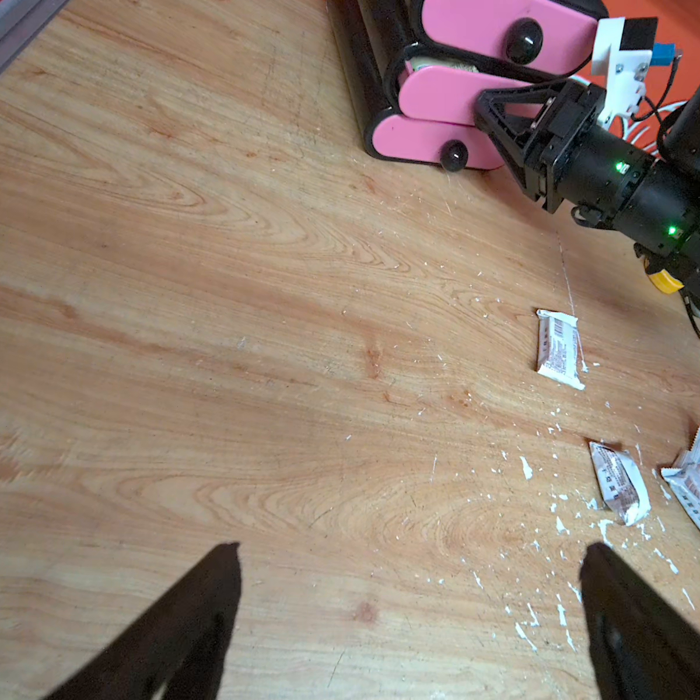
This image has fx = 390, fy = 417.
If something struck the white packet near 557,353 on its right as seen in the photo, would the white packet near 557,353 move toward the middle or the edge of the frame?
the middle

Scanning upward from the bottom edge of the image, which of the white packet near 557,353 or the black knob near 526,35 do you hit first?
the white packet

